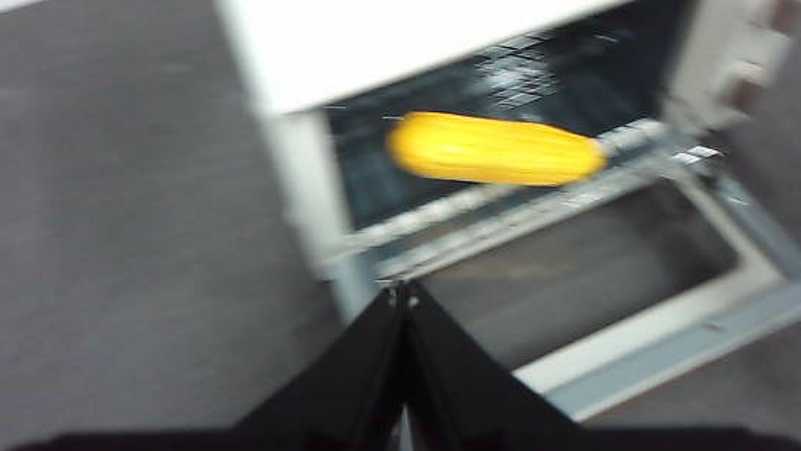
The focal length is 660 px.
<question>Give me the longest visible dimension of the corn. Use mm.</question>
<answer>The longest measurement of the corn is around 141 millimeters.</answer>
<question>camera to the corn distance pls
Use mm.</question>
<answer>From the lens, the corn is about 413 millimeters away.</answer>
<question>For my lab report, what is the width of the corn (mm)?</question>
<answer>Measured across, the corn comes to 39 millimeters.</answer>
